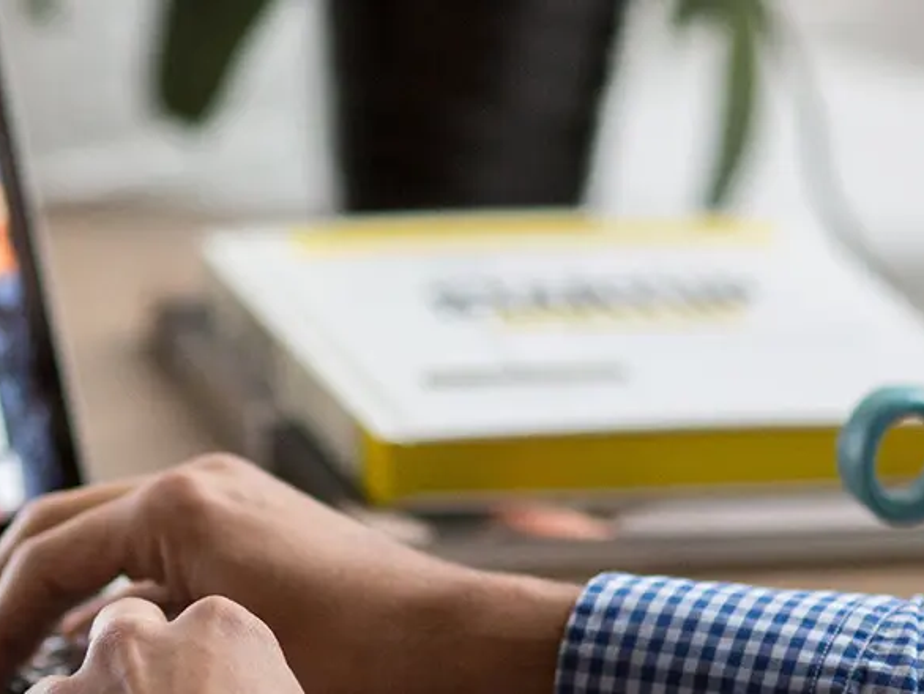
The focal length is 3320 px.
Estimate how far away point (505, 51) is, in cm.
129.3
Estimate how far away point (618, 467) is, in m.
1.085
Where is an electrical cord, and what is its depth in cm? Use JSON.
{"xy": [819, 149], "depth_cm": 143.9}
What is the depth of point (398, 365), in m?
1.125
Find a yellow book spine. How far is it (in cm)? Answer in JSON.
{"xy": [620, 464], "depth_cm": 108.5}
